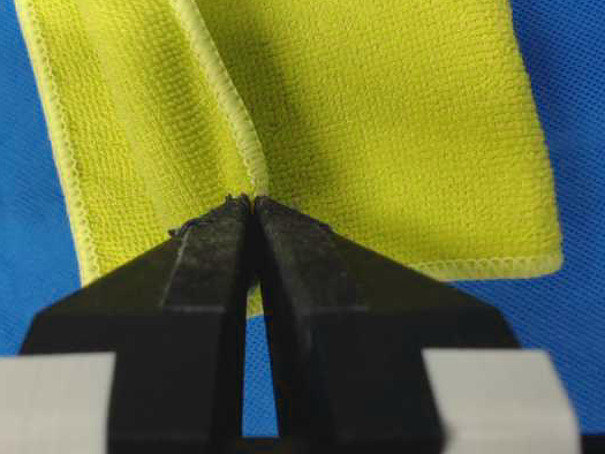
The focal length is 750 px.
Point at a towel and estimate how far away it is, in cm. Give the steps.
Position in the image: (311, 53)
Endpoints: (40, 92), (530, 87)
Size in pixels = √((530 - 40)² + (92 - 87)²) = 490 px
Physical size ≈ 12.2 cm
Distance = focal length × physical size / size in pixels = 750 × 12.2 / 490 = 18.7 cm
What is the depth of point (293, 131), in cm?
18.9
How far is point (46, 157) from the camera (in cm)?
21.7
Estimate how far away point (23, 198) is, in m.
0.219
